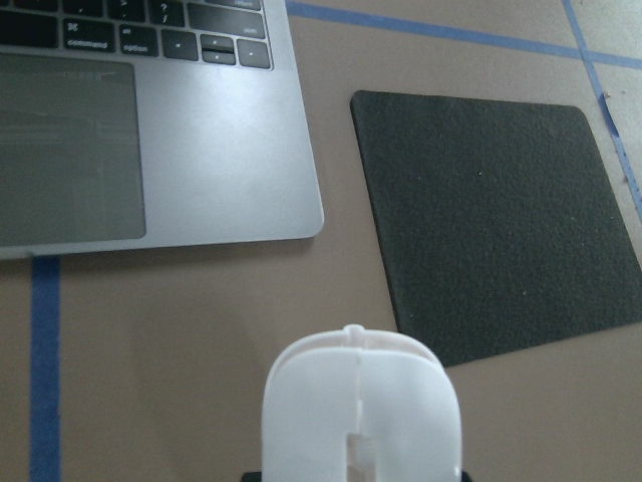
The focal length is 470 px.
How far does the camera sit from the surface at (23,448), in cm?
17.0cm.
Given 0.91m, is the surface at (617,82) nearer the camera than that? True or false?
true
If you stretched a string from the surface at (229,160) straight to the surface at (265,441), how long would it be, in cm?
About 14.3cm, straight-line.
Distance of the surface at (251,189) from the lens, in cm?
I'd estimate 22.9cm.
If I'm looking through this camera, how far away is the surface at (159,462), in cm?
About 18.6cm from the camera.
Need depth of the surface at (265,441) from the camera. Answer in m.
Close to 0.125m.
